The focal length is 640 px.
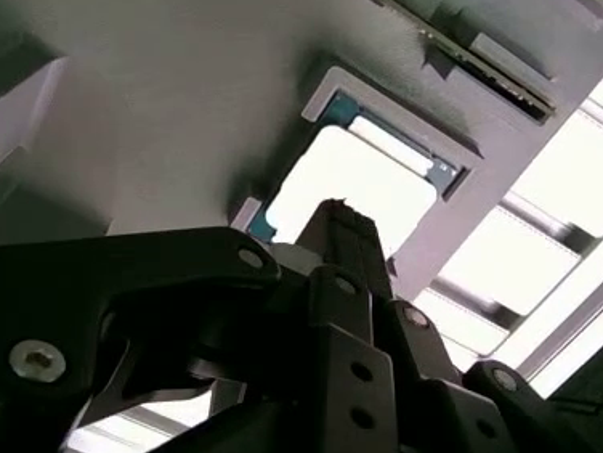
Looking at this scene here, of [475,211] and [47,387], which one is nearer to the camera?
[47,387]

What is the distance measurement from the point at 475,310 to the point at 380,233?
66 mm

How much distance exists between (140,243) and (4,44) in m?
0.117

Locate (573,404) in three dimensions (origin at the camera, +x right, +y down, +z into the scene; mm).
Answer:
(546, 356, 1254)

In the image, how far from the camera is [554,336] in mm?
250

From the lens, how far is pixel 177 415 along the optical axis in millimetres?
269

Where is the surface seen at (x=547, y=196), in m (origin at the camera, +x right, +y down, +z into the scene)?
(0.085, -0.010, 0.222)

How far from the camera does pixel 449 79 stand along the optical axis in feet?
0.574

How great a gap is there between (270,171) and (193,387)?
0.355 ft

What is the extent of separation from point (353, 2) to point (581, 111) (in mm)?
82

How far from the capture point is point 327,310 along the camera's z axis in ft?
0.362

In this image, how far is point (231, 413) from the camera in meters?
0.085

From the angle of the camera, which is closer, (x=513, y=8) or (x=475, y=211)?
(x=513, y=8)

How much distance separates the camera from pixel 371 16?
7.40 inches

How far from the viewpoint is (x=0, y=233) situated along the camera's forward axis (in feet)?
0.608

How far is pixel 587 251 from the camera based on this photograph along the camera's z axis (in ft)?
0.767

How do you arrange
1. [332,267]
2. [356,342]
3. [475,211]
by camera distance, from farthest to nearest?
1. [475,211]
2. [332,267]
3. [356,342]

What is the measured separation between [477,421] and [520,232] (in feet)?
0.480

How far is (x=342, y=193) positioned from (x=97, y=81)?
0.082 metres

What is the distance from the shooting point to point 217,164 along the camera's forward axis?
208mm

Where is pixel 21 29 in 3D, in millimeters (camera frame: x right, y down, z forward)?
(-81, -57, 187)

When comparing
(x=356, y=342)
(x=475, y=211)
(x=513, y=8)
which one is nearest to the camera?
(x=356, y=342)

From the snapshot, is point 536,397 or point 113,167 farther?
point 113,167
